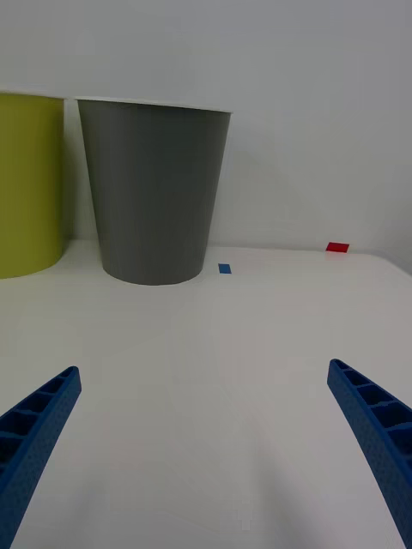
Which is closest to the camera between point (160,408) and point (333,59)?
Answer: point (160,408)
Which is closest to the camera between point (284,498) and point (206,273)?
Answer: point (284,498)
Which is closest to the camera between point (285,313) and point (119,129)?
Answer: point (119,129)
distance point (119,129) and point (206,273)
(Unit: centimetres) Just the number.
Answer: 24.2
